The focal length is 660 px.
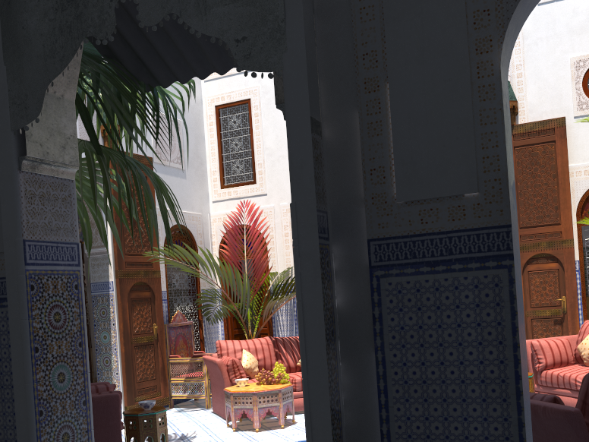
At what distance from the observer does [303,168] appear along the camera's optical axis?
6.45ft

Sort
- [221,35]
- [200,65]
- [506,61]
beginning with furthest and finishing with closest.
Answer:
1. [200,65]
2. [221,35]
3. [506,61]

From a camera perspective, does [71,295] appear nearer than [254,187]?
Yes

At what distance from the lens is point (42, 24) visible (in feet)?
7.99

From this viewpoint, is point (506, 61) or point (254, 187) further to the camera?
point (254, 187)

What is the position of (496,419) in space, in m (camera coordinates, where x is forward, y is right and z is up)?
(1.94, 0.61, -0.60)

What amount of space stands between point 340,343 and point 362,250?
32 centimetres

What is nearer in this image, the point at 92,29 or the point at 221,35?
the point at 221,35

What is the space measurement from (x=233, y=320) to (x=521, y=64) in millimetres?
4129

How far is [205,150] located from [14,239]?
5.60 m

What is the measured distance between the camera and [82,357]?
2615 millimetres

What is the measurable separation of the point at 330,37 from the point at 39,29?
40.2 inches

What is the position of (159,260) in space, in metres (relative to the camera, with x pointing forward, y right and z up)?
(6.34, -1.28, -0.38)

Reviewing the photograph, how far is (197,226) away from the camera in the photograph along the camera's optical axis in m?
7.62

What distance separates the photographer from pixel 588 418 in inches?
96.0

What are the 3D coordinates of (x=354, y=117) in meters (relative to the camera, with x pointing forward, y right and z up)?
(2.23, 0.20, 0.34)

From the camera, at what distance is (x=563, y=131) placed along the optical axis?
6.23m

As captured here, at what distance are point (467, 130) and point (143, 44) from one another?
1.82 m

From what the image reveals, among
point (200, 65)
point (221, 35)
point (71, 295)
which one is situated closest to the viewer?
point (221, 35)

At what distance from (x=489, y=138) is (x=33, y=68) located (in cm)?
159

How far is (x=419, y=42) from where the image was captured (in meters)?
2.14

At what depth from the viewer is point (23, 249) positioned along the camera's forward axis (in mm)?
2434

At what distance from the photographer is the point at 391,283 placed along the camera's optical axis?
212cm
